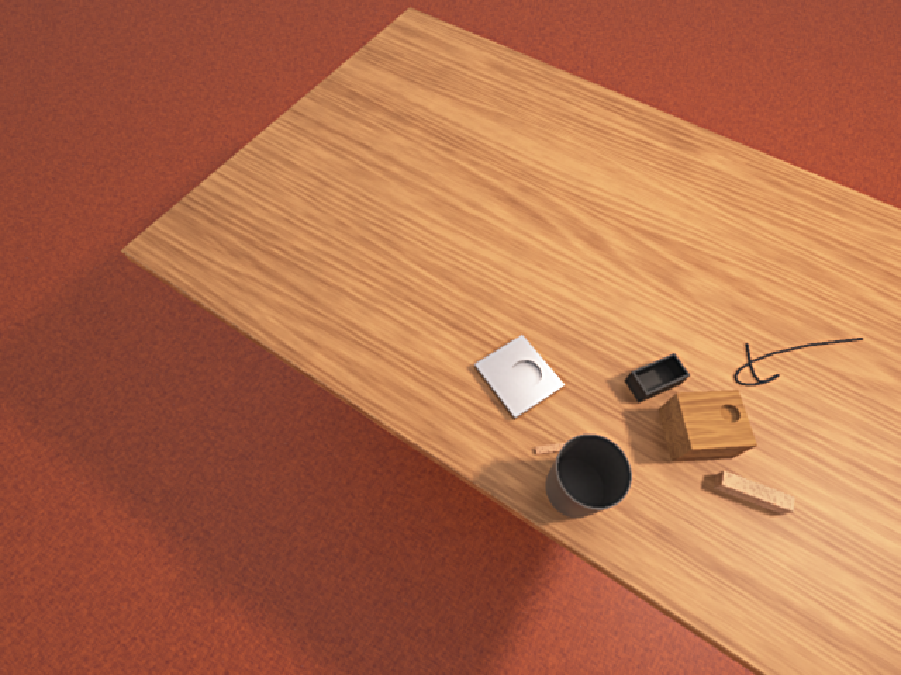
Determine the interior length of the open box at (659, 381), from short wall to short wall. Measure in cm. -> 7
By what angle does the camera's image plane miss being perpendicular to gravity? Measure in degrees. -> 28
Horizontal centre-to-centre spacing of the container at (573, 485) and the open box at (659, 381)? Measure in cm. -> 21
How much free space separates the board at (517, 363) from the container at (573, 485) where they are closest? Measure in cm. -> 8
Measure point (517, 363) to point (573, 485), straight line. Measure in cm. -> 20
